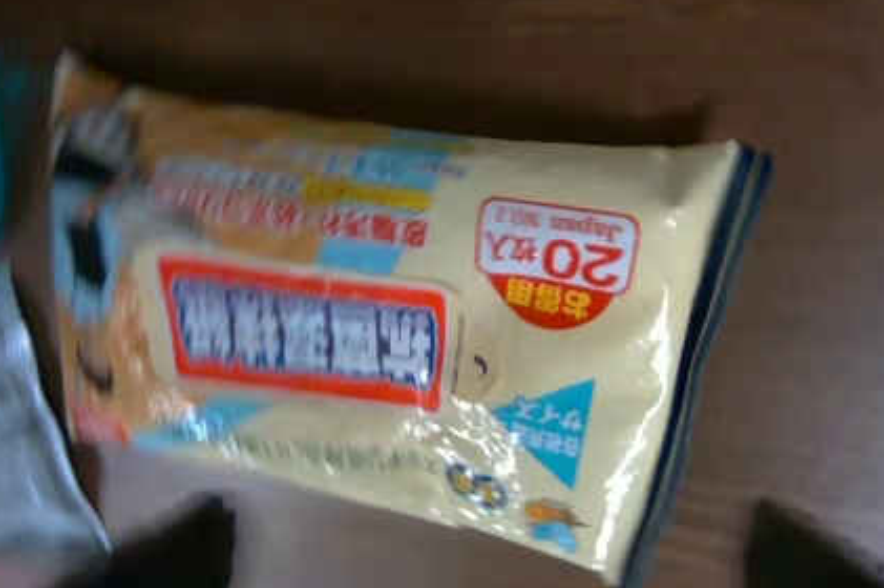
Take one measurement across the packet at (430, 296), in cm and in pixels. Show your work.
Real size ≈ 19.1 cm
Edges: (56, 186), (694, 375)
Size in the image = √((694 − 56)² + (375 − 186)²) = 665 px
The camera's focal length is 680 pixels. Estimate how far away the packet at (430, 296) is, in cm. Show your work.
Distance = focal length × real size ÷ size in the image = 680 × 19.1 ÷ 665 = 19.5 cm
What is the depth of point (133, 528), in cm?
30.9
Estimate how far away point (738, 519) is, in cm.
20.8
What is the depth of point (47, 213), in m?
0.256
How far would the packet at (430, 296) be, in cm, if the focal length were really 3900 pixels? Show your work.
Distance = focal length × real size ÷ size in the image = 3900 × 19.1 ÷ 665 = 112.0 cm
